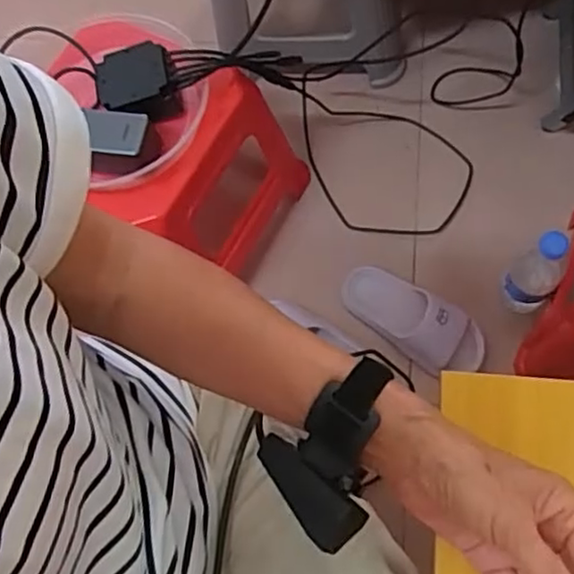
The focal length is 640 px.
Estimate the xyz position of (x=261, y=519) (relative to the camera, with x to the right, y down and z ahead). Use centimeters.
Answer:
(-1.6, 15.7, 44.7)

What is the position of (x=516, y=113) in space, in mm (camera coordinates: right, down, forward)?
(373, -283, 996)

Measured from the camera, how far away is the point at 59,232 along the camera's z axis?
30.4 cm

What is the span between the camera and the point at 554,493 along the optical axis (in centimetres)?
32.4

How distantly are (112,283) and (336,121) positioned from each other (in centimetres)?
75.0

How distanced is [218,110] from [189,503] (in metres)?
0.497

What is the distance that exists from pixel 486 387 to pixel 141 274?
215 mm

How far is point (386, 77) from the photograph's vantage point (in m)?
1.031

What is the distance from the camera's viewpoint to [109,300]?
0.367 meters

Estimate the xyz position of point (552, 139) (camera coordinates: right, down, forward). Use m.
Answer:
(0.427, -0.238, 0.980)

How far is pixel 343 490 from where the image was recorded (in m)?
0.358

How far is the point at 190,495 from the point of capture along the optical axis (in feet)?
1.388

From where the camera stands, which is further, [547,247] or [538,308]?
[538,308]

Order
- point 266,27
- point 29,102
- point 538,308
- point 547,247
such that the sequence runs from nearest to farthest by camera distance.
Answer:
1. point 29,102
2. point 547,247
3. point 538,308
4. point 266,27

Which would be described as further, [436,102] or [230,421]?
[436,102]

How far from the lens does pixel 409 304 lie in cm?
90.0

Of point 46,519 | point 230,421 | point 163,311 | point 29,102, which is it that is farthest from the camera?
point 230,421

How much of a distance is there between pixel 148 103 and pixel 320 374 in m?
0.462

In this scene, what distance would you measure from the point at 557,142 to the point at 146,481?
852mm

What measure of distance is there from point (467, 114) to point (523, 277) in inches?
12.25

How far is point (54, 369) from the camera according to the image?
0.923 feet

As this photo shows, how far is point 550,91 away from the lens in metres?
1.042

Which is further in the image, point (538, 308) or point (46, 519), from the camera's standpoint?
point (538, 308)
